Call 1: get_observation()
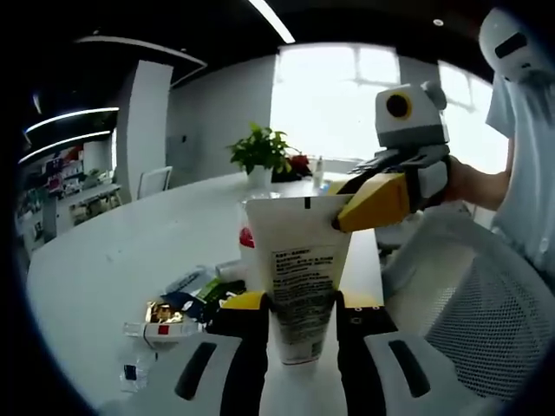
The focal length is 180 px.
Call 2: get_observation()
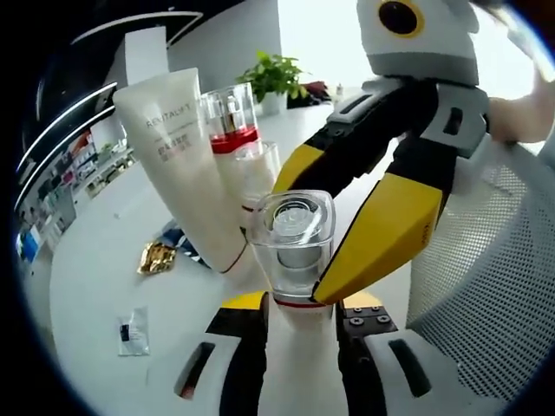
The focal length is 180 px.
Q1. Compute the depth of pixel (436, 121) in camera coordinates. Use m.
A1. ~0.05 meters

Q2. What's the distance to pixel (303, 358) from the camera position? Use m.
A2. ~0.11 meters

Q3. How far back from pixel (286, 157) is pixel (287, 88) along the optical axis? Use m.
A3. ~0.38 meters

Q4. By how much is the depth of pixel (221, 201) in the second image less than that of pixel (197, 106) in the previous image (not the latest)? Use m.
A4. 2.19 meters

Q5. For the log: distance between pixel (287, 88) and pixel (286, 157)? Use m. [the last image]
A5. ~0.63 meters

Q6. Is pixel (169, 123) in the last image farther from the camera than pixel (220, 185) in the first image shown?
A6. no

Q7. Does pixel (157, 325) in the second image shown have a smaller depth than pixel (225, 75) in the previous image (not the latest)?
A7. yes

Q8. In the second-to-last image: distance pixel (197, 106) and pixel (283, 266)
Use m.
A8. ~3.27 meters

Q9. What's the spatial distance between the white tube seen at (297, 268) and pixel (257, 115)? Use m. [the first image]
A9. ~2.61 meters

